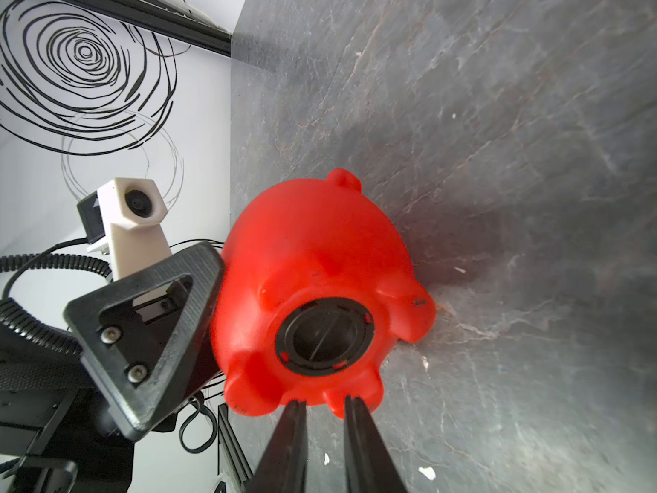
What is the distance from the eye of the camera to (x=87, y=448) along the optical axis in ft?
0.660

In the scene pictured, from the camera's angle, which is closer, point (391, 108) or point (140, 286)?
point (140, 286)

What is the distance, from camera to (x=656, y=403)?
0.086m

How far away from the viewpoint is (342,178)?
142 mm

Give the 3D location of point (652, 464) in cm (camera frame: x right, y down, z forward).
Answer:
(9.7, 6.1, 8.6)

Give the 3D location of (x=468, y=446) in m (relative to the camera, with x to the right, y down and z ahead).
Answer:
(0.066, 0.088, 0.135)

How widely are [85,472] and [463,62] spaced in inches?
13.02

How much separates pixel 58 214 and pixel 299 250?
1.940 ft

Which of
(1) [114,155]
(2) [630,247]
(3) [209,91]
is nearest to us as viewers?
(2) [630,247]

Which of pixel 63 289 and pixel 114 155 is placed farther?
pixel 114 155

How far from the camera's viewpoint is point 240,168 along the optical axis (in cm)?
49.7

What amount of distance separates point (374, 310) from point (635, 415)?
0.085 meters

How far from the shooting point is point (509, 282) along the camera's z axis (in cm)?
12.2

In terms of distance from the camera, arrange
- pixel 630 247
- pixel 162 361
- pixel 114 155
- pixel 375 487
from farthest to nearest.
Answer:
pixel 114 155 > pixel 162 361 > pixel 630 247 > pixel 375 487

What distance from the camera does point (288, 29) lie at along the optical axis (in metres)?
0.325

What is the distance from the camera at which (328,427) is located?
0.078 m

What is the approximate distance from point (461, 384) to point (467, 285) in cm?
4.5

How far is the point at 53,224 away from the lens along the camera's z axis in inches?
18.83

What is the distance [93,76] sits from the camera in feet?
1.683

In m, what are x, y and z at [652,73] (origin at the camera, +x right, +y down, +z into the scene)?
(0.098, -0.049, 0.088)

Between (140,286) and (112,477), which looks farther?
(112,477)

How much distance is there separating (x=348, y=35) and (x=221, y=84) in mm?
500

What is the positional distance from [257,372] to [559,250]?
4.84 inches
